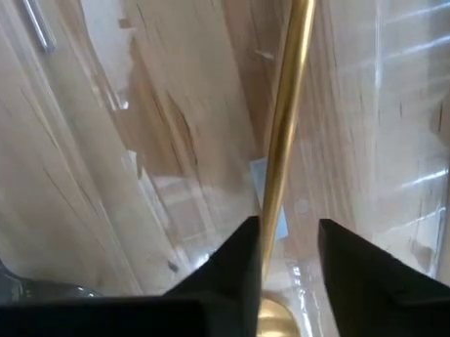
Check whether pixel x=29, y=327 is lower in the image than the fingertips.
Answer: Yes.
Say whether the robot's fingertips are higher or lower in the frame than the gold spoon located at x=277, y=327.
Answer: Higher.
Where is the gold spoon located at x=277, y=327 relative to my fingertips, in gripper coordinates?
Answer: 0.6 cm left, 7.5 cm down and 2.9 cm forward.
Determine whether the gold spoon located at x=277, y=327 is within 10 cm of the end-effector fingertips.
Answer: Yes.
